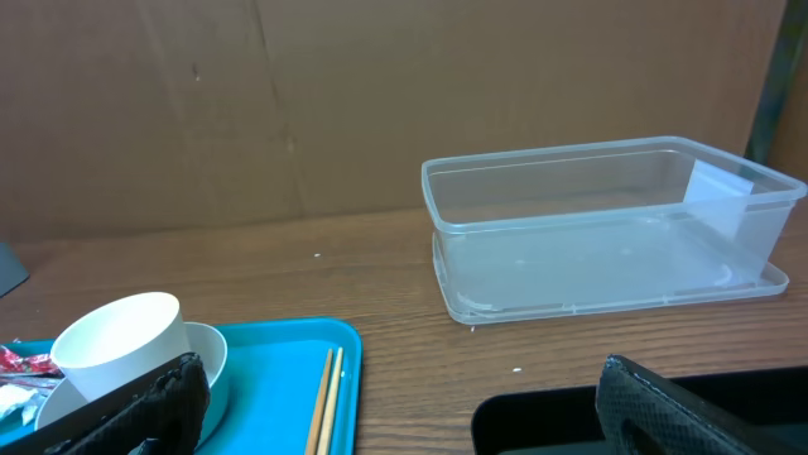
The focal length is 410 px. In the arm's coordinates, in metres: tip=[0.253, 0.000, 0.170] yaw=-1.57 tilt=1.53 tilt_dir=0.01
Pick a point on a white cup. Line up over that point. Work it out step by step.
White cup: at (147, 322)
Spot straight below the gripper: below the image
Error right in the image ≈ -0.198 m
Error up in the image ≈ 0.162 m
Image right, in the arm's axes = (cos(yaw), sin(yaw)) = (cos(-1.57), sin(-1.57)) = (0.001, -1.000)
Image up, in the arm's axes = (-sin(yaw), cos(yaw)) = (1.000, 0.001)
Move = error right × image right + error up × image up = -0.198 × (0.001, -1.000) + 0.162 × (1.000, 0.001) = (0.162, 0.198) m
Target = tip + move = (0.253, 0.000) + (0.162, 0.198) = (0.415, 0.198) m
Distance to move = √(0.162² + 0.198²) = 0.256 m
Lined up to begin with (within 0.02 m)? 0.256 ≥ 0.02, so no
